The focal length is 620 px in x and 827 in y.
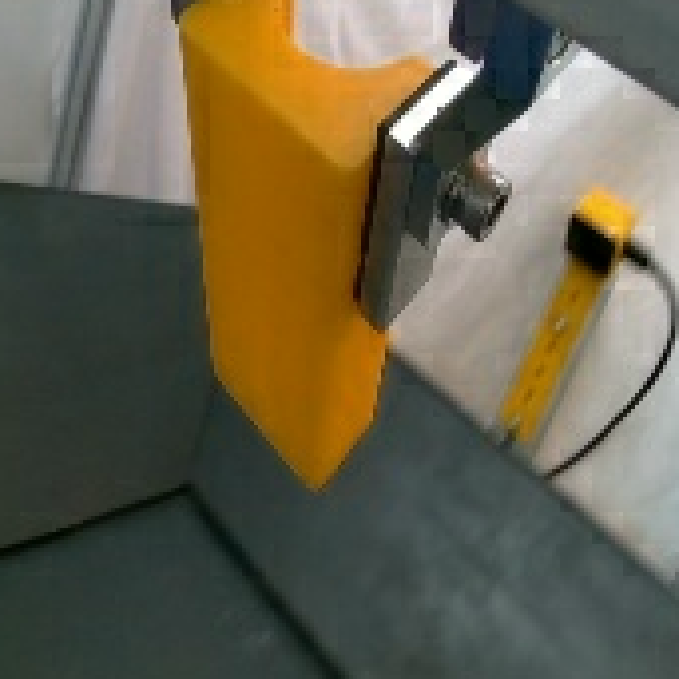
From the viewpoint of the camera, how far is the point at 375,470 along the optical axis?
1.812ft

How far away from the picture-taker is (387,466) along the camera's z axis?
55.4 centimetres

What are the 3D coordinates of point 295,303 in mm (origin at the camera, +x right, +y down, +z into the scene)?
(-10, -6, 140)

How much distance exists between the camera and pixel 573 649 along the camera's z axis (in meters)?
0.480

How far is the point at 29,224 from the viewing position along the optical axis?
463mm

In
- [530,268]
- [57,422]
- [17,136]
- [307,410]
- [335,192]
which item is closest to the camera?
[335,192]

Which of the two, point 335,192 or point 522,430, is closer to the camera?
point 335,192

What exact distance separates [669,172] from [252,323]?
526 millimetres

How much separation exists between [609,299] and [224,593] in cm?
40.0

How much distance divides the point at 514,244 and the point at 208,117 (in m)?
0.539

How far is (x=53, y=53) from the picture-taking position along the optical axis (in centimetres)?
95.4

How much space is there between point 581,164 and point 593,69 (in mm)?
65

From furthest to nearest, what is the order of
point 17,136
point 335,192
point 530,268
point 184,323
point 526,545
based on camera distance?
point 17,136 > point 530,268 > point 184,323 > point 526,545 > point 335,192

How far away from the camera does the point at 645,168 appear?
57.9cm

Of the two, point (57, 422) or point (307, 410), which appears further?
point (57, 422)

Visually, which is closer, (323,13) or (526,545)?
(526,545)

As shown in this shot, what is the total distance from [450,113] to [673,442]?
55.1 cm

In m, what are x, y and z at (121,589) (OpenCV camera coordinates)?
(-0.163, 0.141, 0.450)

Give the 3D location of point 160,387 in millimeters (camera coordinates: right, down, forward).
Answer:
(-162, 32, 549)

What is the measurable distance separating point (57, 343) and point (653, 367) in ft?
1.687

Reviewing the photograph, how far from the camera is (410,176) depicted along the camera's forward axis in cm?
10.5

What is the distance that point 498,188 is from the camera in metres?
0.107

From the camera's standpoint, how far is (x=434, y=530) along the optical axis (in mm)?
526
